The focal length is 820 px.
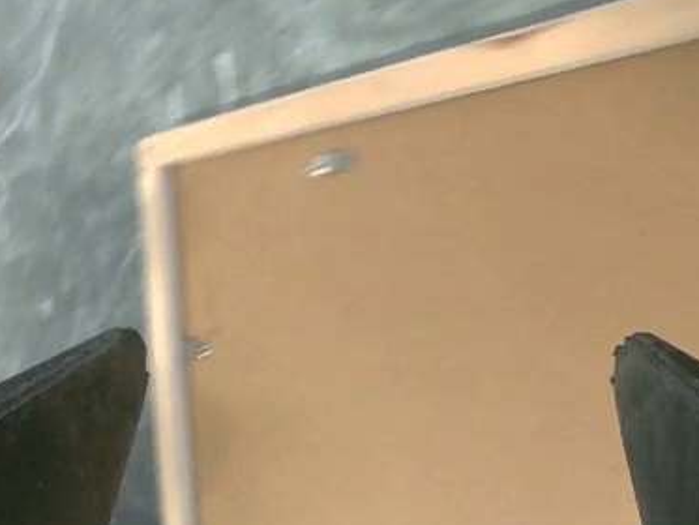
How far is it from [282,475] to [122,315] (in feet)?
0.462

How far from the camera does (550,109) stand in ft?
0.903

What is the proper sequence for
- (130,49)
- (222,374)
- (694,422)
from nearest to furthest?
(694,422), (222,374), (130,49)

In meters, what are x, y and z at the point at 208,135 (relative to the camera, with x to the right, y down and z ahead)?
(-0.065, -0.059, 0.385)

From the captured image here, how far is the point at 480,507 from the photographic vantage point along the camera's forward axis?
0.991 feet

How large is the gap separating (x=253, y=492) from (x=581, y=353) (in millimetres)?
184

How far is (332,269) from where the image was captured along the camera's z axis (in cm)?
34.4

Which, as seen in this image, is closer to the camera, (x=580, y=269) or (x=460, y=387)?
(x=580, y=269)

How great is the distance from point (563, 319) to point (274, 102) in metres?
0.162

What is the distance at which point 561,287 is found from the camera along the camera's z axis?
10.79 inches

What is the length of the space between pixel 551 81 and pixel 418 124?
0.057 meters

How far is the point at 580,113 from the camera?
268mm

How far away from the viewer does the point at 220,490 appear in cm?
40.0

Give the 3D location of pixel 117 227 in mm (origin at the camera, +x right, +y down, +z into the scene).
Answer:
(-126, -19, 455)

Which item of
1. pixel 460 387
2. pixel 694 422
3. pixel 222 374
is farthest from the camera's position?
pixel 222 374

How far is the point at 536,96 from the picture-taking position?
27.8cm

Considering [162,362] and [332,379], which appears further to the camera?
[162,362]

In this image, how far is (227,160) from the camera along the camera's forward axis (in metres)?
0.381

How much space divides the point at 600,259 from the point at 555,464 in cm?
7.4

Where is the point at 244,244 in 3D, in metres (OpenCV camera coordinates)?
(-0.047, -0.008, 0.377)

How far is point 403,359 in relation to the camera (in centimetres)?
32.3

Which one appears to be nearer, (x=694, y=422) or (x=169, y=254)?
(x=694, y=422)

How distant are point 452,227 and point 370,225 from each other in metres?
0.040
